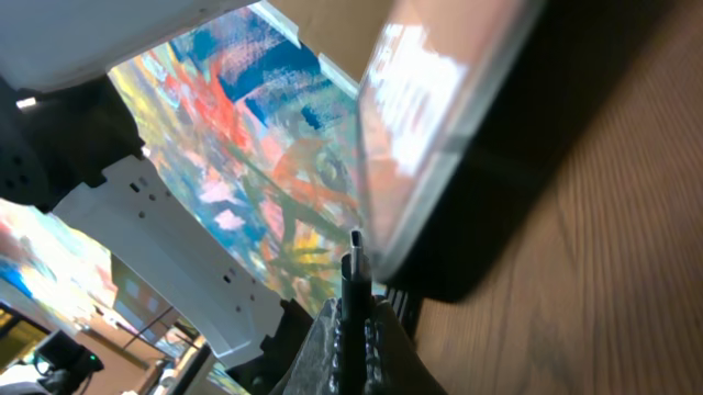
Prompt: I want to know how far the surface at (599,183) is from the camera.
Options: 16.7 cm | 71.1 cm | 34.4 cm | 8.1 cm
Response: 34.4 cm

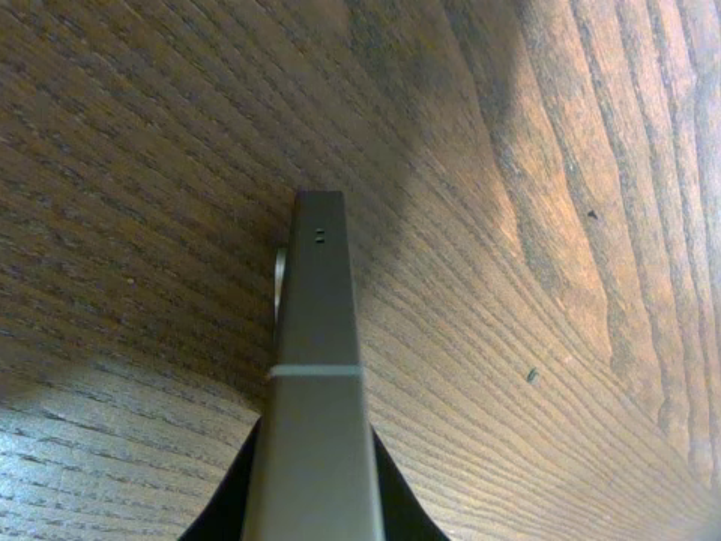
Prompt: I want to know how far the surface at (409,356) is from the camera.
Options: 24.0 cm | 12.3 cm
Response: 12.3 cm

